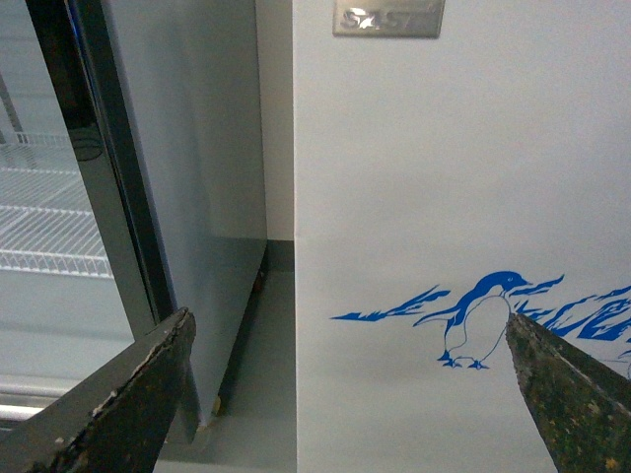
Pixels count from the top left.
depth diff the spot at pixel (113, 159) - the spot at pixel (353, 51)	9.1 cm.
Euclidean distance the spot at pixel (113, 159) to the spot at pixel (353, 51)	21.7 cm.
the spot at pixel (479, 133) depth estimate	25.6 cm.
lens-to-spot at pixel (333, 59) distance	23.9 cm.
